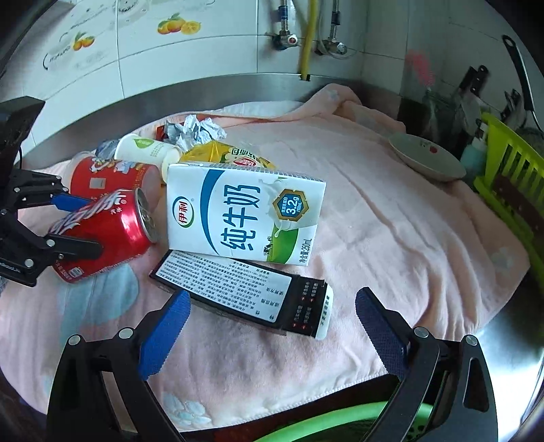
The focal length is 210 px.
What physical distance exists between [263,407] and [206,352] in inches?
2.25

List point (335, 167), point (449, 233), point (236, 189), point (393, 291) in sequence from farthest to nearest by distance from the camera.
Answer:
point (335, 167) → point (449, 233) → point (393, 291) → point (236, 189)

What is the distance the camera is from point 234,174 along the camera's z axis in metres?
0.125

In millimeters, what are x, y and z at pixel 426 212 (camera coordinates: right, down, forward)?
(203, -25, 219)

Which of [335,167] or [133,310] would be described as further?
[335,167]

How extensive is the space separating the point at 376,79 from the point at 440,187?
38.5 cm

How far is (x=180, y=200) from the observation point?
0.431 feet

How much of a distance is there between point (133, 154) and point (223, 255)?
19.2cm

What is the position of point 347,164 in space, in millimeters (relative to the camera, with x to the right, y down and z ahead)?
(114, -102, 290)

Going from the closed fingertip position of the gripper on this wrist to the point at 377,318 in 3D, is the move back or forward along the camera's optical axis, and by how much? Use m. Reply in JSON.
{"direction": "back", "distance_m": 0.048}

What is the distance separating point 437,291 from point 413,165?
0.803 ft

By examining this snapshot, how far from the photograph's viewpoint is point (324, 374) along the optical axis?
0.116 m

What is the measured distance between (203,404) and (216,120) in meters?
0.458

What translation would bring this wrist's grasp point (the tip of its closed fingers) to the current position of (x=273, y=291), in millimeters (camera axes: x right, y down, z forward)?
(0, 3, 3)

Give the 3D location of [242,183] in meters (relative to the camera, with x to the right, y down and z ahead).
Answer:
(-0.018, -0.030, 0.128)

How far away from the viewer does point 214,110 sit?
0.411 meters

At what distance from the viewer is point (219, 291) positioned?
0.131 metres

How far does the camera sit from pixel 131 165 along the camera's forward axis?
181mm

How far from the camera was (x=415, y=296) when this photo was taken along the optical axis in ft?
0.477

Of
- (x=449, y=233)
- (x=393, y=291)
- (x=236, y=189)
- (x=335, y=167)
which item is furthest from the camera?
(x=335, y=167)

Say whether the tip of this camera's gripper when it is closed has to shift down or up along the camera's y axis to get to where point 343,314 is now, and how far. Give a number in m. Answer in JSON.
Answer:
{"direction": "down", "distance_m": 0.024}

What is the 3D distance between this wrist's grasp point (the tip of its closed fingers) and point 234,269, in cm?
3.3

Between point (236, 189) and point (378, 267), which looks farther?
point (378, 267)

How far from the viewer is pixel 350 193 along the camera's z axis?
23.9 centimetres

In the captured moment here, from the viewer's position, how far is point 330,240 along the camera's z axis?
18.7 centimetres

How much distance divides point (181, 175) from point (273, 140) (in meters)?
0.259

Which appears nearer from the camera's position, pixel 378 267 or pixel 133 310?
pixel 133 310
